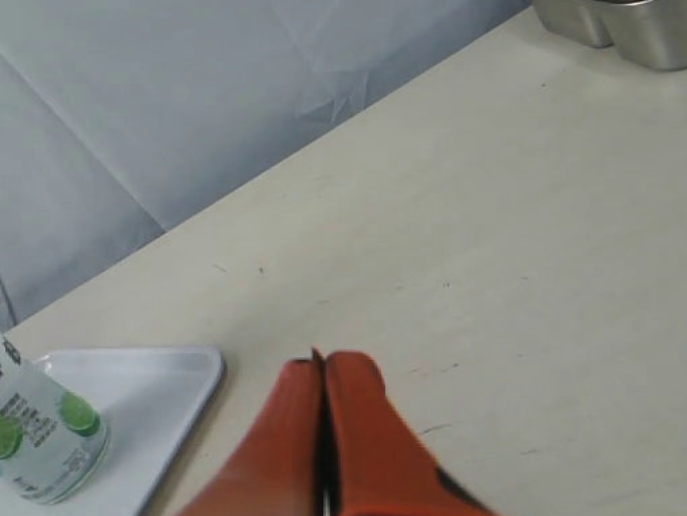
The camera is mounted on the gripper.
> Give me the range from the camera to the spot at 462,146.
52.0 cm
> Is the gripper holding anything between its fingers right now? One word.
No
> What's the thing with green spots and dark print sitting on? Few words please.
a white tray
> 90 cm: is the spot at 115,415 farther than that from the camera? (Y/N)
N
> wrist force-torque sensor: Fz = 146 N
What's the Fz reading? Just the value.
146 N
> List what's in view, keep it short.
table, white tray, printed bottle or cup, metal containers, orange-red gripper fingers, grey sheet
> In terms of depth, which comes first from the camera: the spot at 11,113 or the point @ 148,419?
the point @ 148,419
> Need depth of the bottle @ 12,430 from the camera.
41.6 cm
